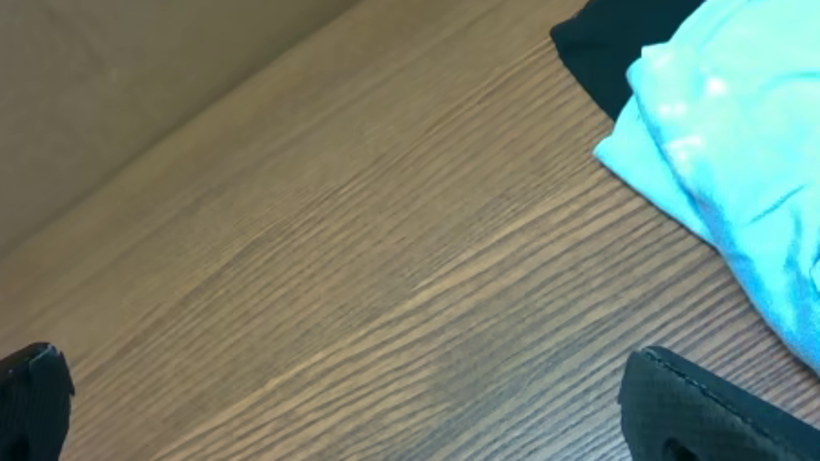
What distance lies between the blue cloth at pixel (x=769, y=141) and the tips of the gripper? 22.5 cm
